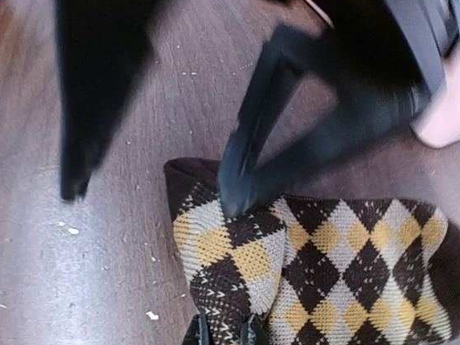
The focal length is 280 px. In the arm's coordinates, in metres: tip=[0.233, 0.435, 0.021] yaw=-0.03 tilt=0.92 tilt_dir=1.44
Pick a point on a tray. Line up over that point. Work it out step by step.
Tray: pixel (459, 103)
Where the gripper would land: (222, 325)
Gap right in the picture ≈ 0.153 m
Gap up in the picture ≈ 0.108 m
Picture right, in the arm's axes = (cos(yaw), sin(yaw)) = (cos(-0.03), sin(-0.03)) = (1.000, -0.030)
Picture up, in the arm's axes = (-sin(yaw), cos(yaw)) = (0.030, 1.000)
Move = gap right · picture right + gap up · picture up = 0.153 · (1.000, -0.030) + 0.108 · (0.030, 1.000) = (0.156, 0.103) m
Target = tip + move = (0.233, 0.435) + (0.156, 0.103) = (0.389, 0.538) m
Distance to move = √(0.156² + 0.103²) = 0.187 m
Lined up to begin with (within 0.02 m)? 0.187 ≥ 0.02, so no
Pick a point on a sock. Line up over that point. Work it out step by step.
Sock: pixel (325, 269)
Where the gripper would land: (222, 325)
Gap right in the picture ≈ 0.045 m
Gap up in the picture ≈ 0.021 m
Picture right, in the arm's axes = (cos(yaw), sin(yaw)) = (cos(-0.03), sin(-0.03)) = (1.000, -0.030)
Picture up, in the arm's axes = (-sin(yaw), cos(yaw)) = (0.030, 1.000)
Move = gap right · picture right + gap up · picture up = 0.045 · (1.000, -0.030) + 0.021 · (0.030, 1.000) = (0.046, 0.020) m
Target = tip + move = (0.233, 0.435) + (0.046, 0.020) = (0.279, 0.455) m
Distance to move = √(0.046² + 0.020²) = 0.050 m
Lined up to begin with (within 0.02 m)? 0.050 ≥ 0.02, so no
